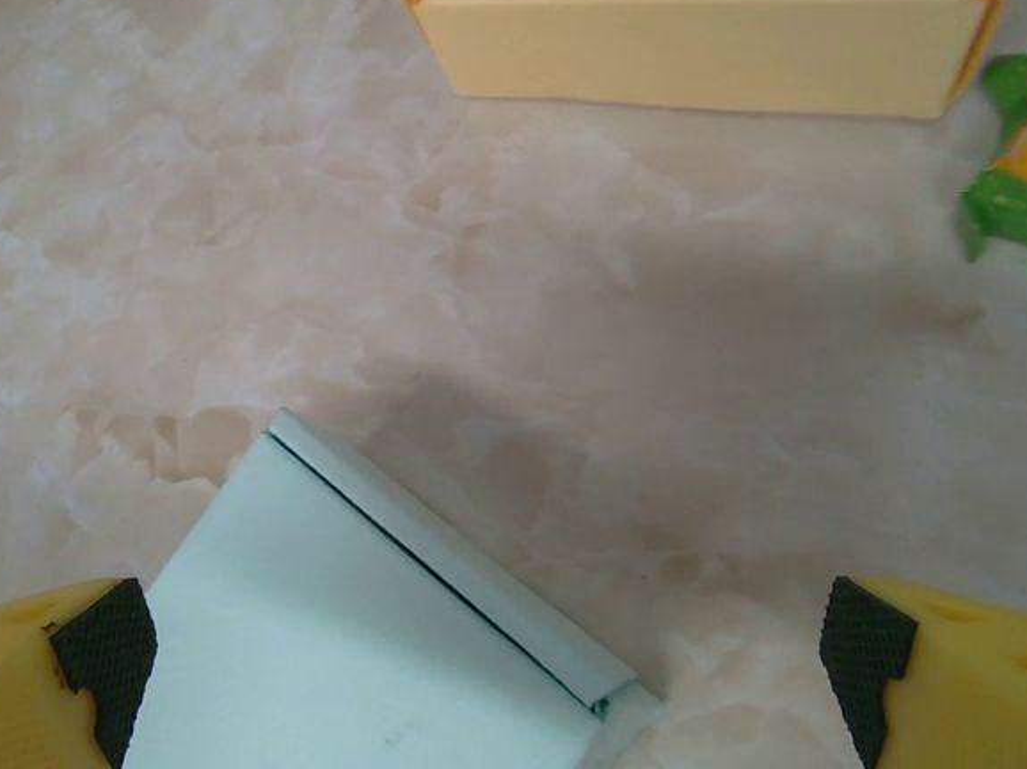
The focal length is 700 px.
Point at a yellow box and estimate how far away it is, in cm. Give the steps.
Position in the image: (708, 7)
Edge pixels: (411, 17), (997, 17)
Size in the image = 997 - 411 = 586 px
Physical size: about 15.1 cm
Distance = focal length * physical size / size in the image = 700 * 15.1 / 586 = 18.0 cm
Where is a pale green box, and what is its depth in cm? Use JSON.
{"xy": [363, 645], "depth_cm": 14.5}
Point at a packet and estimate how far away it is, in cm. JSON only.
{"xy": [1019, 166], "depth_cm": 15.9}
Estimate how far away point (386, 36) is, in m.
0.26
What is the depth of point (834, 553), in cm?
16.2
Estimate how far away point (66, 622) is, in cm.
7.6
